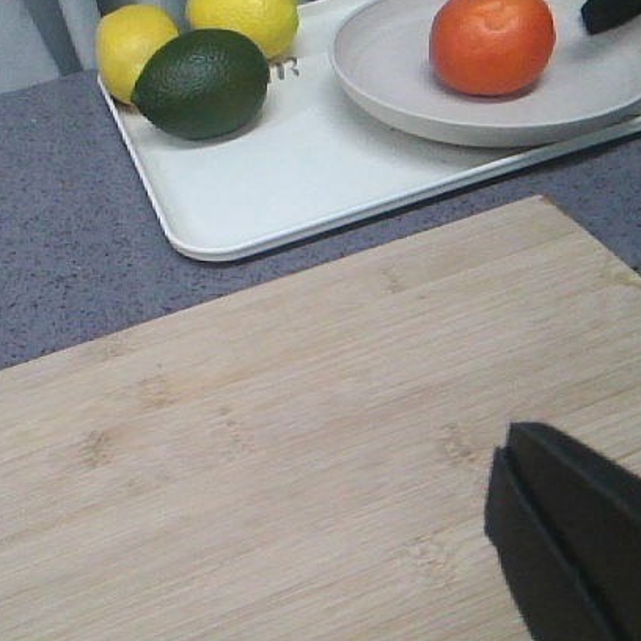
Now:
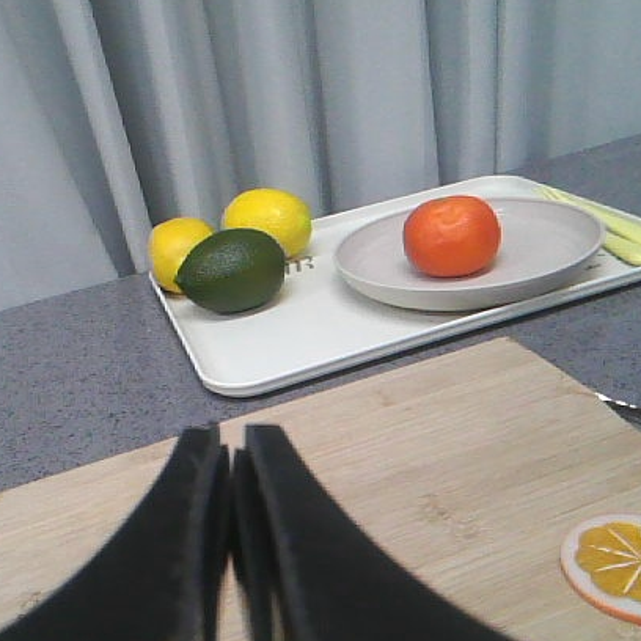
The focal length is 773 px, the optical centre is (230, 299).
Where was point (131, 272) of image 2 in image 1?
[75, 69]
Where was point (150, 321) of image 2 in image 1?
[101, 143]
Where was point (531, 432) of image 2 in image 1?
[573, 339]
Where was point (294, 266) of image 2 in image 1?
[276, 71]
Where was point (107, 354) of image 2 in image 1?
[52, 189]
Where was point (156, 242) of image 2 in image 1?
[106, 39]
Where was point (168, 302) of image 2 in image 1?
[122, 118]
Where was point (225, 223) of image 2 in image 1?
[191, 15]
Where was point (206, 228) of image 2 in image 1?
[168, 24]
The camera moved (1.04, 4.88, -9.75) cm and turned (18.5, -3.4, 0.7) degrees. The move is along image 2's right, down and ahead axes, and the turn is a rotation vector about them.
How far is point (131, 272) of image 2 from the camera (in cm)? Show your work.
Match in image 1: (75, 69)
Lens distortion: small
Corrected for the turn = (75, 69) rotated by (-18.5, 3.4, -0.7) degrees = (127, 328)
Parallax in y = 328 − 272 = 56 px
Pixels from centre = 328 − 299 = 29 px
Depth = (focal length × move down − pixels from centre × move ahead) ÷ parallax = (773 × 4.88 − 29 × (-9.75)) ÷ 56 = (3772.24 − (-282.75)) ÷ 56 = 4054.99 ÷ 56 = 72.4 cm
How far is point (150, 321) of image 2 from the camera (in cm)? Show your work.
Match in image 1: (101, 143)
Lens distortion: small
Corrected for the turn = (101, 143) rotated by (-18.5, 3.4, -0.7) degrees = (149, 397)
Parallax in y = 397 − 321 = 76 px
Pixels from centre = 397 − 299 = 98 px
Depth = (focal length × move down − pixels from centre × move ahead) ÷ parallax = (773 × 4.88 − 98 × (-9.75)) ÷ 76 = (3772.24 − (-955.5)) ÷ 76 = 4727.74 ÷ 76 = 62.2 cm
